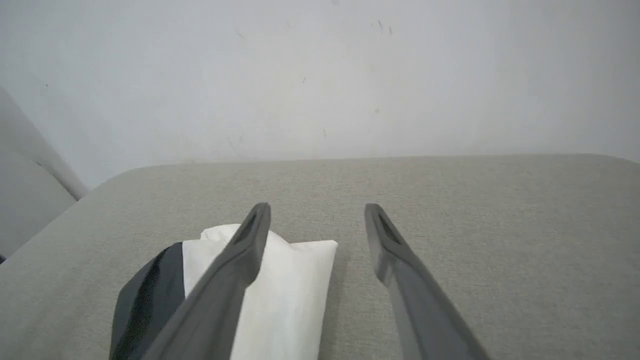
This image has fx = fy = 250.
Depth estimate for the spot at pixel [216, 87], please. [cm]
57.7
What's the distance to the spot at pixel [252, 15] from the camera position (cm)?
47.3
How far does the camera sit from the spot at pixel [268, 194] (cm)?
38.9
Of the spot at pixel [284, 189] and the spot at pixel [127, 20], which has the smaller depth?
spot at pixel [284, 189]
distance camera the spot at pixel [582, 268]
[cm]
22.5
